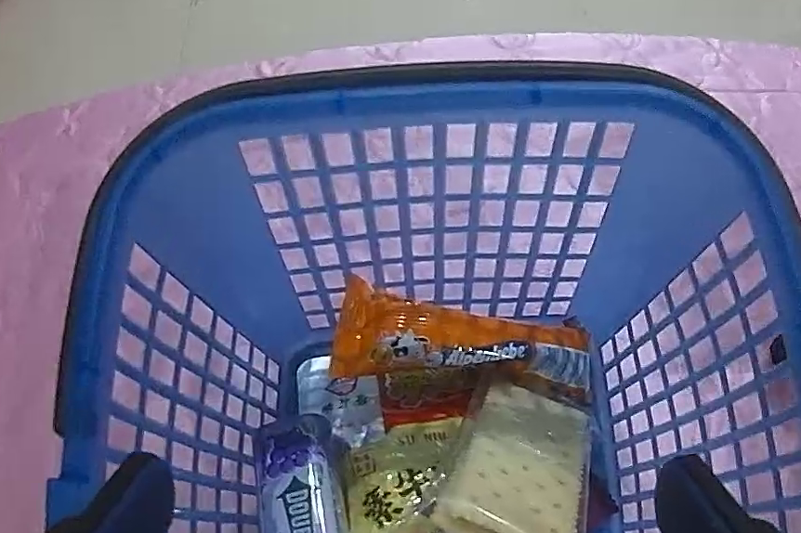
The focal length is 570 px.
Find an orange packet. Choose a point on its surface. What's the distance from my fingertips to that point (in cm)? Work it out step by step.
Where the fingertips would meet: at (409, 437), depth ≈ 13.1 cm
Orange packet: at (384, 333), depth ≈ 20.3 cm
Forward = object depth - fingertip depth = 20.3 - 13.1 = 7.2 cm
Right of the fingertips ≈ -0.9 cm
Down from the fingertips ≈ -1.9 cm
Total distance = √(forward² + right² + down²) = √(7.2² + (-0.9)² + (-1.9)²) = 7.5 cm
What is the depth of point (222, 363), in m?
0.183
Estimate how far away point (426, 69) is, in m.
0.139
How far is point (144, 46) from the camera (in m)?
0.968
